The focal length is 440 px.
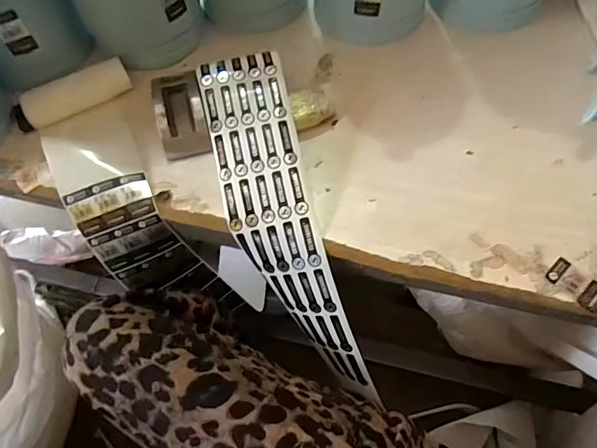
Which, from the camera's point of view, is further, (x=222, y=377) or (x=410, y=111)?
(x=410, y=111)

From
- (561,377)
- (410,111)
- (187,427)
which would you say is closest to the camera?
(187,427)

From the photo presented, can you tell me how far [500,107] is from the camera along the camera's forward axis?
0.545 m

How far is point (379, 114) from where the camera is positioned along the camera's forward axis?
0.554 metres

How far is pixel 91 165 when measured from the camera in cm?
52.0

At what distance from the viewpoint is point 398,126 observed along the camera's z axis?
0.544 meters

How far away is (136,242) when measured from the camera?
0.525 meters

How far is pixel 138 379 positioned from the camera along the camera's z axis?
1.436ft

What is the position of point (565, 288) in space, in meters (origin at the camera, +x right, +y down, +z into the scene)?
(0.262, 0.063, 0.432)

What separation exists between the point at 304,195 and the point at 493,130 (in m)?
0.245

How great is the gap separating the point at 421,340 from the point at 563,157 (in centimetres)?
47.2

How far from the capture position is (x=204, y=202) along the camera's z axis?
498mm

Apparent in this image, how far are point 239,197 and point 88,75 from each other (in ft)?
0.907

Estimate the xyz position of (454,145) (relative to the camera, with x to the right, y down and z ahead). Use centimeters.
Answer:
(18.6, -9.3, 52.3)

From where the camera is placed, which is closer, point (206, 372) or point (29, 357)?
point (206, 372)

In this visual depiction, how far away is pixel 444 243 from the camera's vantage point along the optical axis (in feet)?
1.525

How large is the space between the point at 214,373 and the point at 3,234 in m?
0.625

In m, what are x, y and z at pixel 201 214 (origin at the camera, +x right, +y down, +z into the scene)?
(-0.109, -0.011, 0.494)

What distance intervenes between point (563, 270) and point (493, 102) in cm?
22.6

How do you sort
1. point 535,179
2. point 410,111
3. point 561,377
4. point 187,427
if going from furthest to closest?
point 561,377 > point 410,111 > point 535,179 > point 187,427

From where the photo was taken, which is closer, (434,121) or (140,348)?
(140,348)

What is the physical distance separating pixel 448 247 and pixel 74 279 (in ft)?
2.772

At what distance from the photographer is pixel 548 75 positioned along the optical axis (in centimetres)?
56.1
